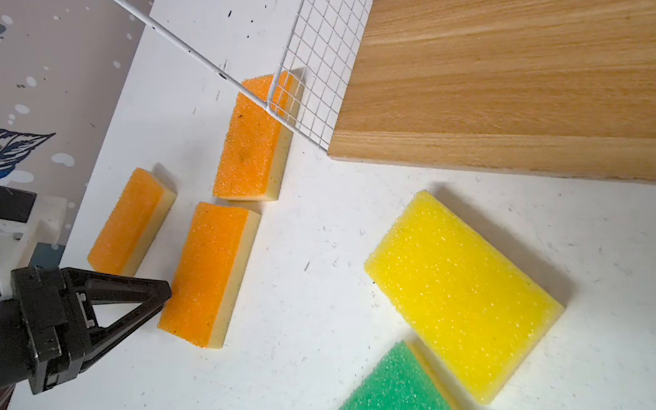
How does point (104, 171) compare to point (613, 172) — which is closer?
point (613, 172)

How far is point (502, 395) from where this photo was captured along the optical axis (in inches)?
8.92

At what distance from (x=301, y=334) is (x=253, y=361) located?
53mm

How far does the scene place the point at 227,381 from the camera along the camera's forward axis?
0.369 metres

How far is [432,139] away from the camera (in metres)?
0.293

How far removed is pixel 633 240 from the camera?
206 mm

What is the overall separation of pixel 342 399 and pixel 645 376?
0.188 meters

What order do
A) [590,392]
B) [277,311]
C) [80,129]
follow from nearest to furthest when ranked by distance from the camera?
[590,392] < [277,311] < [80,129]

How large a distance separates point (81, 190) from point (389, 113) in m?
0.574

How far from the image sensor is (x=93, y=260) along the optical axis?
0.526 metres

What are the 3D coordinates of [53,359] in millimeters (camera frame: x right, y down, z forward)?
(-193, 105, 339)

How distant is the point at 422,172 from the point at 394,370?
13.4 centimetres

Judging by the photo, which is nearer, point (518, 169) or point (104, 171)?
point (518, 169)

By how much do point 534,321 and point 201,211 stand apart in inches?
12.73

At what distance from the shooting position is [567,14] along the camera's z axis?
256 millimetres

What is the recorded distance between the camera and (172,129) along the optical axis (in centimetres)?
55.8

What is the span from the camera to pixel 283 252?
0.374 m

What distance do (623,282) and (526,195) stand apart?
0.074m

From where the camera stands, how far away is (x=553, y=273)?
0.748ft

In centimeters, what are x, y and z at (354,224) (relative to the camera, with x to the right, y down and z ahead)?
(2.3, 1.5, 33.4)

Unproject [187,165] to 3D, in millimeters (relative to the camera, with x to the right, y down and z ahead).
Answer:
(-152, -41, 511)

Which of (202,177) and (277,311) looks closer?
(277,311)

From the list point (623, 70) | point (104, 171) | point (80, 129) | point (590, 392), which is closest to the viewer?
point (590, 392)
